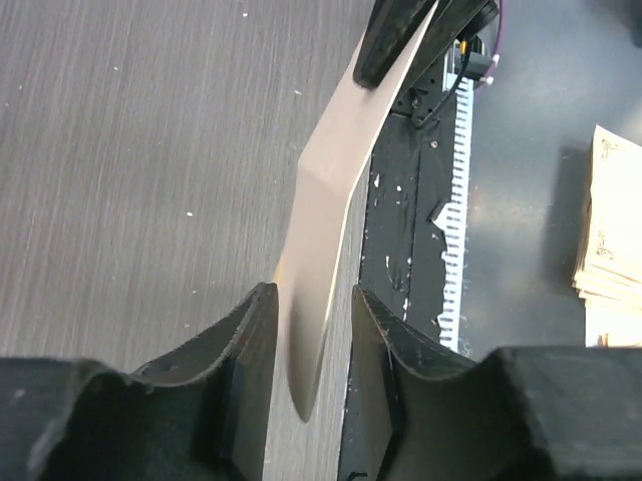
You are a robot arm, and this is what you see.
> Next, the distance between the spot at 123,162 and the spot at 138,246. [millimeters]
87 mm
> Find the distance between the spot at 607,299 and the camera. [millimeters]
497 mm
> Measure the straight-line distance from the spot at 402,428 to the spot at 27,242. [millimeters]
428 mm
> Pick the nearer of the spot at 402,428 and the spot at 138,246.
the spot at 402,428
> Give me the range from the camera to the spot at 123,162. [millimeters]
400 mm
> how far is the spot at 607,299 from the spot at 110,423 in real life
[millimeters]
602 mm
